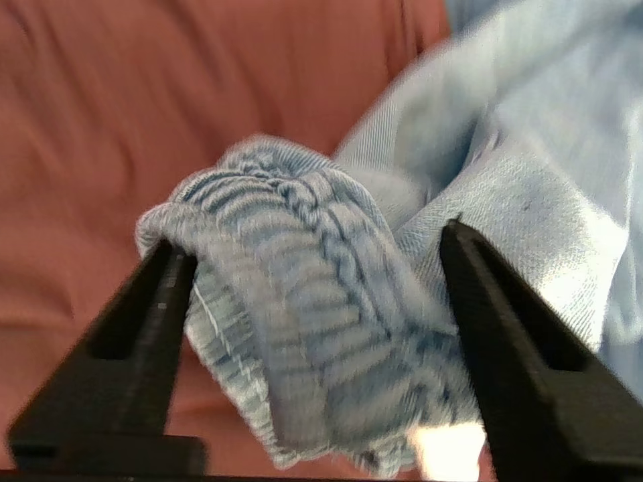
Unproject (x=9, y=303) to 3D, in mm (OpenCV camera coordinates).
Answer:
(-113, 23, 148)

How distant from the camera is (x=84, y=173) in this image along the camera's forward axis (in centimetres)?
16.4

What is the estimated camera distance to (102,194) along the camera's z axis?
167 millimetres

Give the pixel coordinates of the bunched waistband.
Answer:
[293,281]

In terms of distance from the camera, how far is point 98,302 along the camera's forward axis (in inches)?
6.52

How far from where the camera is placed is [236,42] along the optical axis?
0.205m

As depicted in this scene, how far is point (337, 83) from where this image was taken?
0.797ft

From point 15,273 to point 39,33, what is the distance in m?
0.090

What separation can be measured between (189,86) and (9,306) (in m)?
0.116

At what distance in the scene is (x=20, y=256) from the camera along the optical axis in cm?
14.9

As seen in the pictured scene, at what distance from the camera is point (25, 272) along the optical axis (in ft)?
0.491

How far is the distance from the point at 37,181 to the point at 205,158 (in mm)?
71

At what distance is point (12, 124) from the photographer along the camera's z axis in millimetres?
150

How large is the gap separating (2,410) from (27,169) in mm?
91

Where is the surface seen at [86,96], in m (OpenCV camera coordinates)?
(-0.093, -0.057, 0.165)

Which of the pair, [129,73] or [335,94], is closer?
[129,73]

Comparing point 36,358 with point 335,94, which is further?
point 335,94
